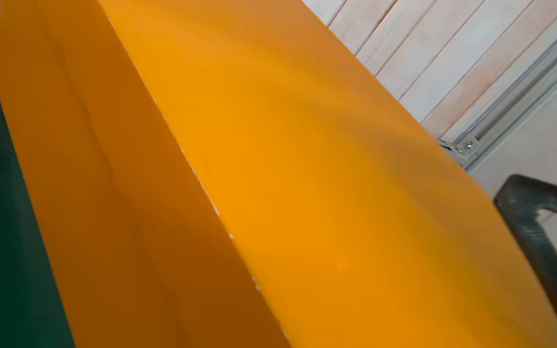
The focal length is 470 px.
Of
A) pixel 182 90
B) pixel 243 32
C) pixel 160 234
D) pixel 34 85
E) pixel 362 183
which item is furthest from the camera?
pixel 243 32

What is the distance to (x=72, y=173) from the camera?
0.215m

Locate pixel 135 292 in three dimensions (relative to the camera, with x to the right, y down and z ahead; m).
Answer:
(-0.055, 0.042, 0.180)

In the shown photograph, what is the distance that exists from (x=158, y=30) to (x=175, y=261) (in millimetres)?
110

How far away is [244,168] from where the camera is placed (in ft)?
0.591

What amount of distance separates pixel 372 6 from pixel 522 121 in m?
0.319

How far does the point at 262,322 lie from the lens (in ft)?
0.466

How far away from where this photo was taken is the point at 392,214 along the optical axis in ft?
0.736

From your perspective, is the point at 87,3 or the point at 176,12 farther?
the point at 176,12

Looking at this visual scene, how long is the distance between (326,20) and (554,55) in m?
0.355

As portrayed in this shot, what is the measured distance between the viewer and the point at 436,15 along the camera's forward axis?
67.0cm

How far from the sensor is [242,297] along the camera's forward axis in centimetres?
14.7

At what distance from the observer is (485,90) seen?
31.21 inches

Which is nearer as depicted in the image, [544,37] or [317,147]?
[317,147]

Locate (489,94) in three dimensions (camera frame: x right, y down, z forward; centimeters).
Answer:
(30.3, -11.9, 80.2)

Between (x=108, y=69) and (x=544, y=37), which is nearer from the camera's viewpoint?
(x=108, y=69)

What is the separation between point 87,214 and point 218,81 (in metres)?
0.083

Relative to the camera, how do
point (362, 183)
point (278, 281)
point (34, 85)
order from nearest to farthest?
point (278, 281)
point (362, 183)
point (34, 85)

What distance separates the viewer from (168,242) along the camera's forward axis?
167 millimetres

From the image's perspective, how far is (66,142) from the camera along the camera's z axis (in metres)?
0.220

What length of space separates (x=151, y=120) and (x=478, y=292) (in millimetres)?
146

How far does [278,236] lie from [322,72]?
171 mm

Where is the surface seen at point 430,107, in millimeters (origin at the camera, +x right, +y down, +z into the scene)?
(214, -98, 777)
